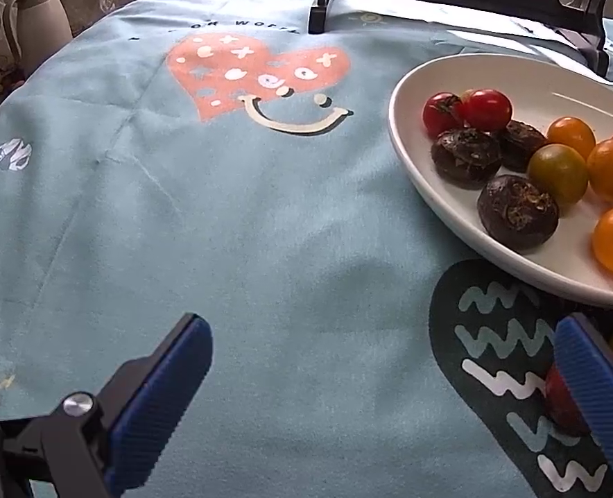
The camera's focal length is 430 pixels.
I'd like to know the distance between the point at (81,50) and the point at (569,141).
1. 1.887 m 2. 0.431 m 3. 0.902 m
2
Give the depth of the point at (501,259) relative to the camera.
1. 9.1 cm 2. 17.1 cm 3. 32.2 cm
2
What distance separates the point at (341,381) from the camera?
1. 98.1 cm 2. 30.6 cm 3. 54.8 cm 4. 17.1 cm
4
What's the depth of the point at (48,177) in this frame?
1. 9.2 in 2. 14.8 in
1
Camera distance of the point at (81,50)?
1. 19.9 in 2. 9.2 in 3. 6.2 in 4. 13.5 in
4
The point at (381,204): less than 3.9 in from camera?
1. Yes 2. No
2
